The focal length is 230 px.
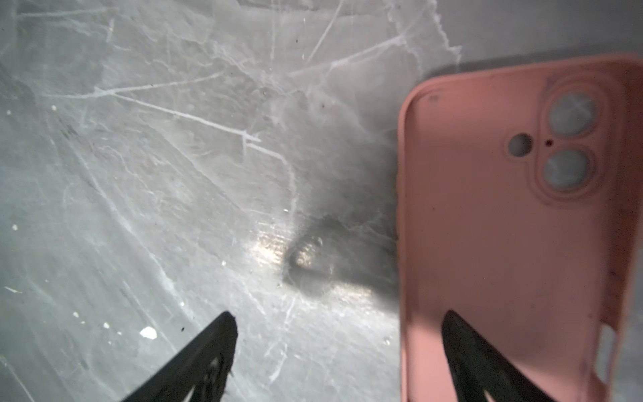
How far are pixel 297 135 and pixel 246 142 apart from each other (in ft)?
0.085

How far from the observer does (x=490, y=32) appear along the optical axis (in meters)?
0.080

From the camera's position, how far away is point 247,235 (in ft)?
0.381

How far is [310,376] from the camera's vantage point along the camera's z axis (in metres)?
0.123

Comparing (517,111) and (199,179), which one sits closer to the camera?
(517,111)

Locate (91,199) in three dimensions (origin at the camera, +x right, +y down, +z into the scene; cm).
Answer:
(-14.7, 0.3, 13.5)

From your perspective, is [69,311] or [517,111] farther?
[69,311]

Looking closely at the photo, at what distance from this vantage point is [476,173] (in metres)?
0.089

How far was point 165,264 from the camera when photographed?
132 millimetres

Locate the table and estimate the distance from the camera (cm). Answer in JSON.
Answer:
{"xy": [174, 174], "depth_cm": 11.9}

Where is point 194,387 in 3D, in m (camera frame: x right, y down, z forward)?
(-0.047, 0.060, 0.074)

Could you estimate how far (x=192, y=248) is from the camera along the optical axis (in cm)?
12.5

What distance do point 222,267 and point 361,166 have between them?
0.092 metres

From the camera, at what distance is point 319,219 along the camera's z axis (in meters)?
0.106

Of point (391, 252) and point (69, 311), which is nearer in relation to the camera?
point (391, 252)

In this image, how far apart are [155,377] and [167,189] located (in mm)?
90

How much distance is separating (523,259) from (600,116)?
0.054 m

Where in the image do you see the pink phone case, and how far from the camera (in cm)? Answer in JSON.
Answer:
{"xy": [505, 226], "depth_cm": 9.0}

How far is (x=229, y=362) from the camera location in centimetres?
8.7
